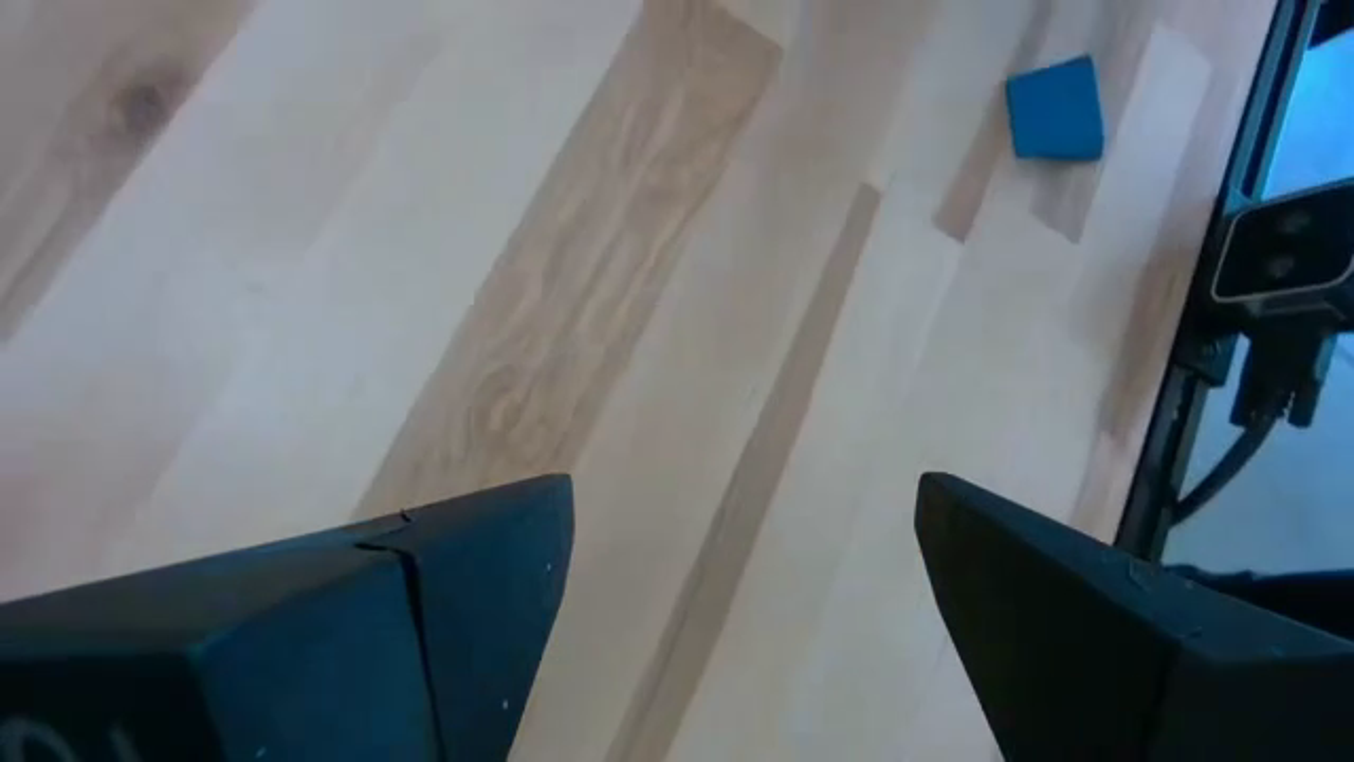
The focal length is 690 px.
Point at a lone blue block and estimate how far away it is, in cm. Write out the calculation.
Position in the image: (1056, 111)
Edges: (1047, 68), (1062, 162)
Size in the image = sqrt((1062 - 1047)^2 + (162 - 68)^2) = 95 px
Real size: about 3.4 cm
Distance = focal length * real size / size in the image = 690 * 3.4 / 95 = 24.7 cm
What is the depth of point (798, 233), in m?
0.226
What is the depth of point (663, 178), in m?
0.214
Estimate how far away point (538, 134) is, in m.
0.204
